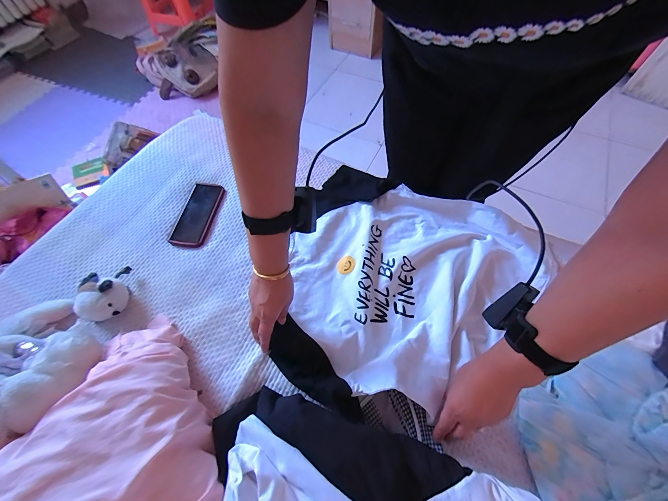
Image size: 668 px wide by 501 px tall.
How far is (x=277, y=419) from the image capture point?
40.9 cm

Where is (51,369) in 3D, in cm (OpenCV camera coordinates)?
(-42.9, 18.1, 43.3)

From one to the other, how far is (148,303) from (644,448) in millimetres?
864

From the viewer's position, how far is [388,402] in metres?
0.467

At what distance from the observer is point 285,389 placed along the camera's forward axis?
489mm

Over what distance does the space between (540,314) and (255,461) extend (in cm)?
39.2

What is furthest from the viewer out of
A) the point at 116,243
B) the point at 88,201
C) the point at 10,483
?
the point at 88,201

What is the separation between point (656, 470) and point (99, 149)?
7.579ft

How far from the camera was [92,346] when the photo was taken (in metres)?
0.473

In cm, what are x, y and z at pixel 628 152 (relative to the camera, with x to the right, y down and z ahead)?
(145.8, -48.2, 141.2)

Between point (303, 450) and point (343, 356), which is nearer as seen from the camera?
point (303, 450)

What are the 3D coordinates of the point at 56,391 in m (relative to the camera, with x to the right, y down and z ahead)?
(-0.407, 0.207, 0.418)

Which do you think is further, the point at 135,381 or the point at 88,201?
the point at 88,201

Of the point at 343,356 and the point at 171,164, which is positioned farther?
the point at 171,164

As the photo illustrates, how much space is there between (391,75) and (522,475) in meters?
0.686

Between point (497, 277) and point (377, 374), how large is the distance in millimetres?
311

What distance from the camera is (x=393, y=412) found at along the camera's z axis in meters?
0.461

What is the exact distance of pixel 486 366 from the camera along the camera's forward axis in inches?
14.35

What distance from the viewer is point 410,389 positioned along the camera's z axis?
0.422 meters

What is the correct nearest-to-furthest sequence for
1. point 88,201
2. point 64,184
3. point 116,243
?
point 116,243, point 88,201, point 64,184

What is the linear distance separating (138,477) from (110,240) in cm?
50.7

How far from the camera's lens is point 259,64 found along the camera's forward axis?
0.266 m

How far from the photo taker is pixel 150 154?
782 millimetres
